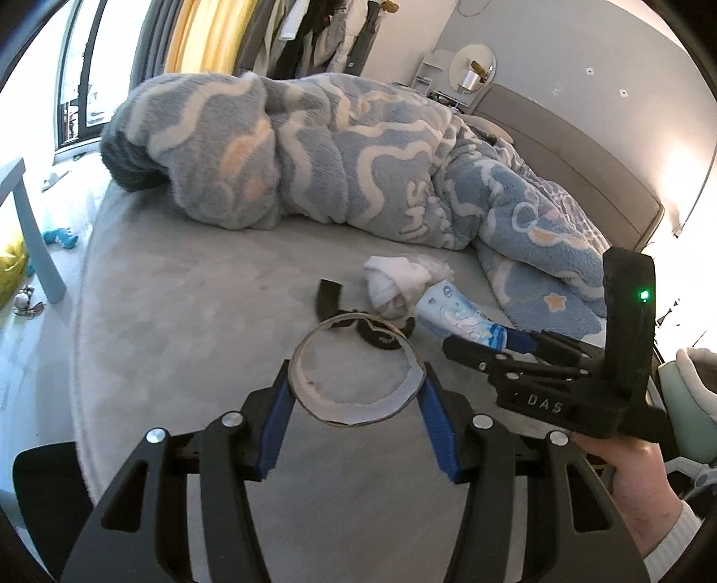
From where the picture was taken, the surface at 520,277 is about 333 mm away.
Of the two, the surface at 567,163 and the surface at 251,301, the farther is the surface at 567,163.
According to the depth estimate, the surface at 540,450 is 62 mm from the camera.
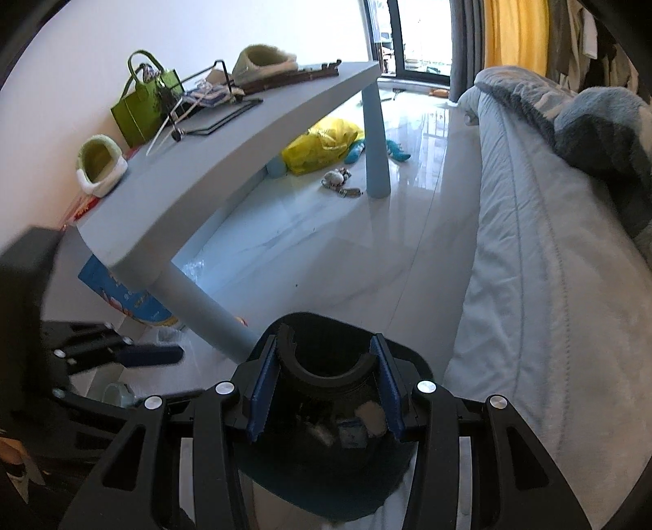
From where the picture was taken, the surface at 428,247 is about 672 mm away.
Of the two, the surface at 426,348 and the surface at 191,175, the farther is the surface at 426,348.
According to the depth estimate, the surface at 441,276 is 614 mm from the camera.
